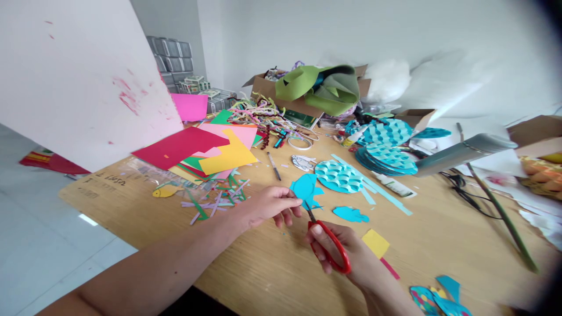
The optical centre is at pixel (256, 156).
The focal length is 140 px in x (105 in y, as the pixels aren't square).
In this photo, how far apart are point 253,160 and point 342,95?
14.11 inches

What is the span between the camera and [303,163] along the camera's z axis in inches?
16.96

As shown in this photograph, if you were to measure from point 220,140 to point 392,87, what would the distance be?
844mm

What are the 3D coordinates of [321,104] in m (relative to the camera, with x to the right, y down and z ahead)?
(0.185, -0.198, 0.392)

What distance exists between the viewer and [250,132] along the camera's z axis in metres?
0.472

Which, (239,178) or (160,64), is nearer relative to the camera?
(239,178)

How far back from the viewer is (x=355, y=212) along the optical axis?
1.077 ft

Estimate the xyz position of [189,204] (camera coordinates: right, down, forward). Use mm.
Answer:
(-142, 131, 289)

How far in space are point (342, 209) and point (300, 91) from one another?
0.409m

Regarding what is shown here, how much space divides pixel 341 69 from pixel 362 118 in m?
0.452

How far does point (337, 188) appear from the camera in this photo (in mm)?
368

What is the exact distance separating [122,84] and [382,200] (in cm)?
70.3

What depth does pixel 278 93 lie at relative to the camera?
43.5cm

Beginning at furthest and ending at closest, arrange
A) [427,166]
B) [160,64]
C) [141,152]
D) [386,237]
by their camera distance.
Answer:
[160,64] > [427,166] > [141,152] > [386,237]

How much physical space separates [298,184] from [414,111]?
2.736 feet

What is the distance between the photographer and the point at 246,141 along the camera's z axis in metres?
0.451

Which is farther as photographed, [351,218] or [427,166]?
[427,166]

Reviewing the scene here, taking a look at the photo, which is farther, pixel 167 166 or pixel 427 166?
pixel 427 166

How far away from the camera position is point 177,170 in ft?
1.132

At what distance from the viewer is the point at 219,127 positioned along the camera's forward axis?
0.493 m

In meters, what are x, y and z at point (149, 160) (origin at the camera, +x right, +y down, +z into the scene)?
(-0.278, 0.010, 0.355)

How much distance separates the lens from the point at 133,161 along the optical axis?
1.093 feet

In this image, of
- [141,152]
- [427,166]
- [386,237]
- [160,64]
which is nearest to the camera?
[386,237]
